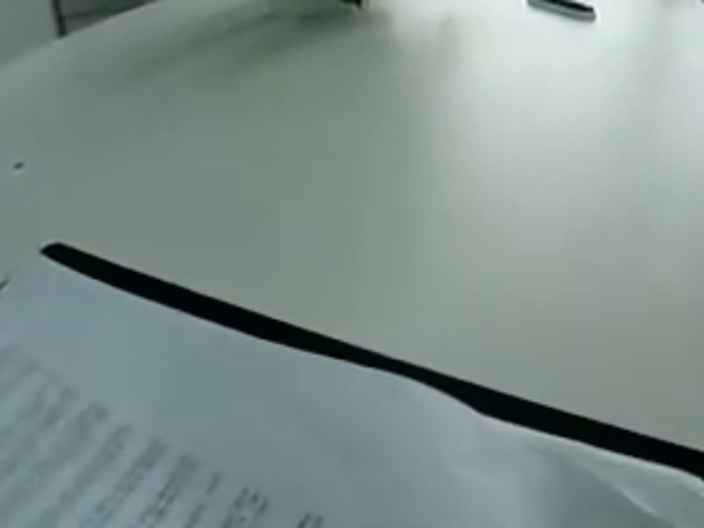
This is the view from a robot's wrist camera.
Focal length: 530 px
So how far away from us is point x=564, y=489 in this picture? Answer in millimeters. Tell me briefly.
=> Point x=564, y=489 is at a depth of 119 mm.
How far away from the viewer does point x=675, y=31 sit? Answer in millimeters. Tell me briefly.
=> In this image, the depth of point x=675, y=31 is roughly 651 mm.
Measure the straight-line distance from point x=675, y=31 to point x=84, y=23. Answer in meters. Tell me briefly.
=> The real-world distance between point x=675, y=31 and point x=84, y=23 is approximately 3.297 m.
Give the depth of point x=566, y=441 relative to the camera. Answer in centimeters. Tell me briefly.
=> The camera is separated from point x=566, y=441 by 13.5 cm.
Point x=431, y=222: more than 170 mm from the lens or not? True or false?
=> true
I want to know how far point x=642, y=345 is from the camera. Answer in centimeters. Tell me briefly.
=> Point x=642, y=345 appears at a camera distance of 17.4 cm.
